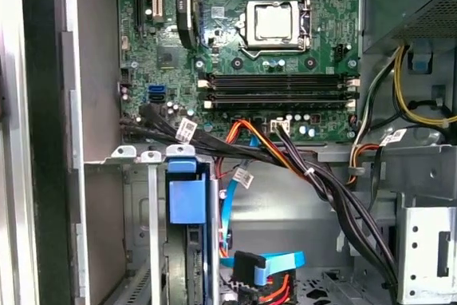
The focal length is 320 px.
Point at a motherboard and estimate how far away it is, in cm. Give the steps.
Position in the image: (265, 60)
Opposite edges: (120, 68), (357, 68)
Size in pixels = 357 - 120 = 237 px
Physical size ≈ 24.1 cm
Depth = focal length · physical size / size in pixels = 320 · 24.1 / 237 = 32.5 cm
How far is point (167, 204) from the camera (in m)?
0.196
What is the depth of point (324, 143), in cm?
33.8
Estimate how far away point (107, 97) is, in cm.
28.5
